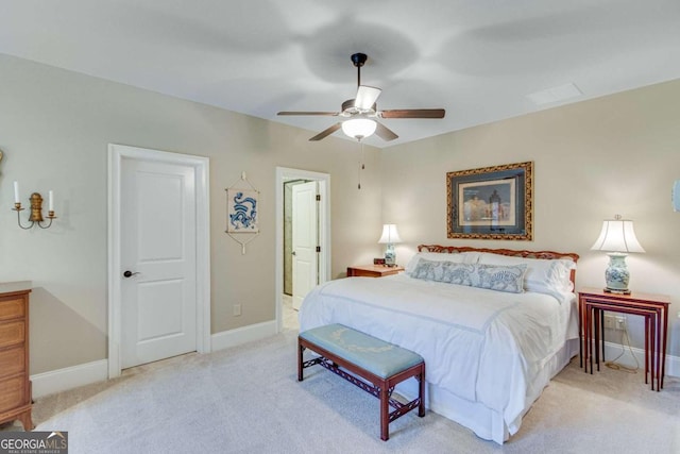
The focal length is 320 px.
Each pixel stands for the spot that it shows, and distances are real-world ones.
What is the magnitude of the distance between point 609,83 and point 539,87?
60 centimetres

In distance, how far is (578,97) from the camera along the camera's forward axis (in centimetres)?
326

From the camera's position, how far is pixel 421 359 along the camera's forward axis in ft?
7.48

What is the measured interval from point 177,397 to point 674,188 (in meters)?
4.22

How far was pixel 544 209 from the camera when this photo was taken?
365cm

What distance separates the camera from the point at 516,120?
12.5 feet

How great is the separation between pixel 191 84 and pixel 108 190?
48.2 inches

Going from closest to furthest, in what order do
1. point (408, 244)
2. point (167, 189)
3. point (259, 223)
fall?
point (167, 189) < point (259, 223) < point (408, 244)

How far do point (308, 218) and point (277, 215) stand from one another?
912mm

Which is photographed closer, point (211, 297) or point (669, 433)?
point (669, 433)

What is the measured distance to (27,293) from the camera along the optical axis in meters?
2.13

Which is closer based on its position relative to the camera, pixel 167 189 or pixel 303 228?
pixel 167 189

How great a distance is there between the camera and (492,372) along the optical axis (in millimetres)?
1991

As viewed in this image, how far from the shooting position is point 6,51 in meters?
2.44

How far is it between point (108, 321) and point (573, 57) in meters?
4.49

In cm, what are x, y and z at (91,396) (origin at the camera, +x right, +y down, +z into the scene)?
(-200, 136, 260)

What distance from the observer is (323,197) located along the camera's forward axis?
15.1 feet

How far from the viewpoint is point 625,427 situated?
2.17 meters

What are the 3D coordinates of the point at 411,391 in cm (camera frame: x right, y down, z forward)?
(55, 127, 248)

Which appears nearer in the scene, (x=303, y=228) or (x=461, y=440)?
(x=461, y=440)

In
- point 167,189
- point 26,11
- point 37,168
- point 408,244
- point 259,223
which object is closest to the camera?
point 26,11

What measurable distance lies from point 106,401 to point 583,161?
4912mm

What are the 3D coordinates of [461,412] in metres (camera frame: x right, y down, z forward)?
(0.84, 1.27, 2.22)
